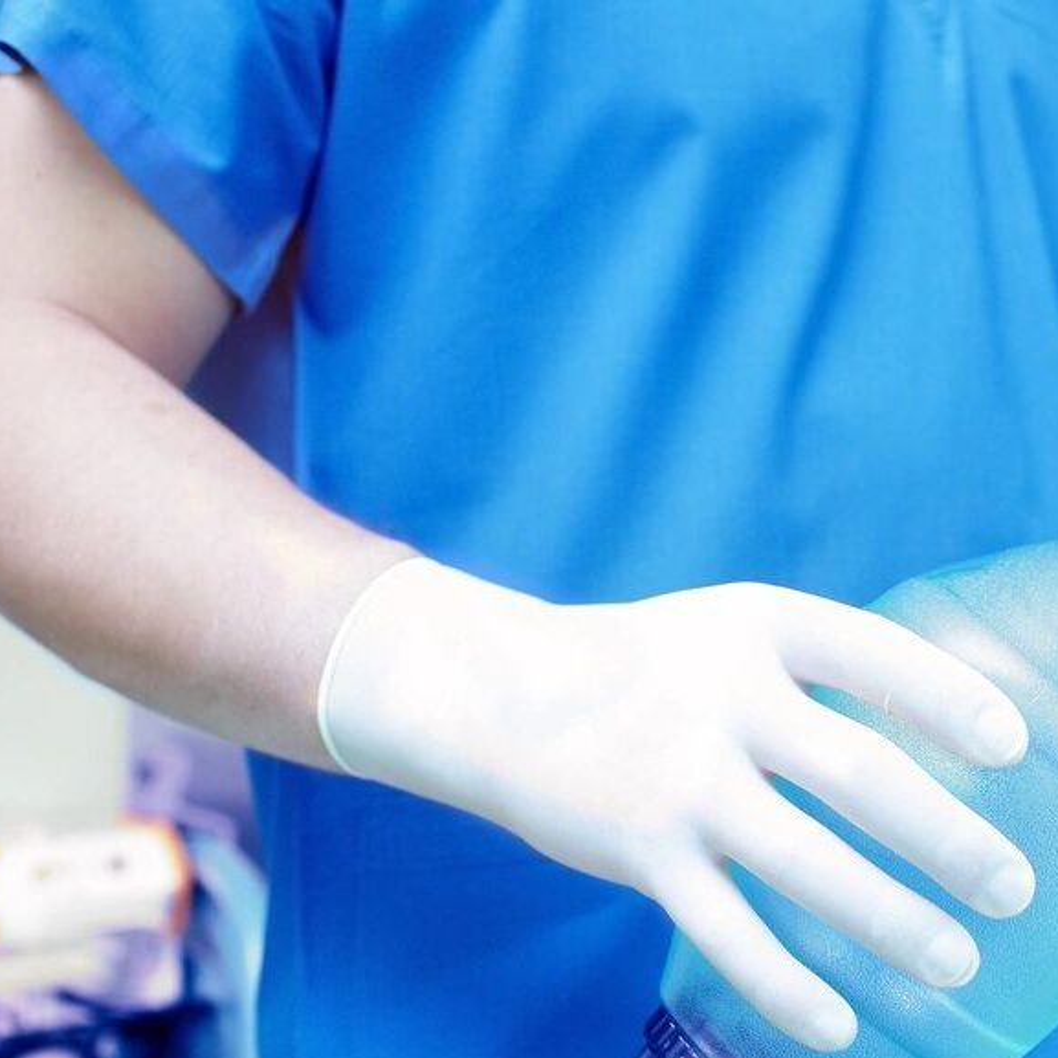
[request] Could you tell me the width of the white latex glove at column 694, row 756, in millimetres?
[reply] 91 millimetres
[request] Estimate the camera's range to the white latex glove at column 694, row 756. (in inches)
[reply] 32.5 inches
